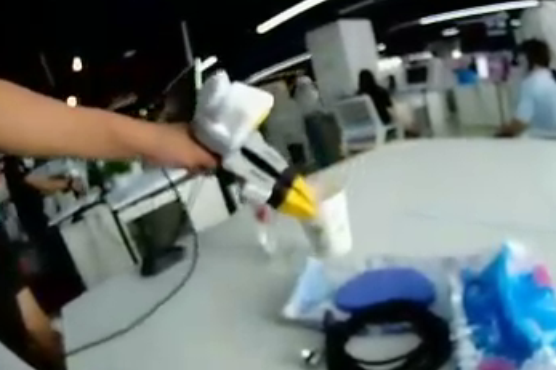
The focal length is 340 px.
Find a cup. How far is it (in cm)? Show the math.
Location: (329, 233)
Opposite edges: (303, 225), (348, 219)
Size in the image = √((348 − 303)² + (225 − 219)²) = 45 px
Real size ≈ 5.8 cm
Depth = focal length × real size ÷ size in the image = 340 × 5.8 ÷ 45 = 43.8 cm
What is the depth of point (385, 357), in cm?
28.2
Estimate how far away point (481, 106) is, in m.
4.023
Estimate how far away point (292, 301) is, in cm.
36.5
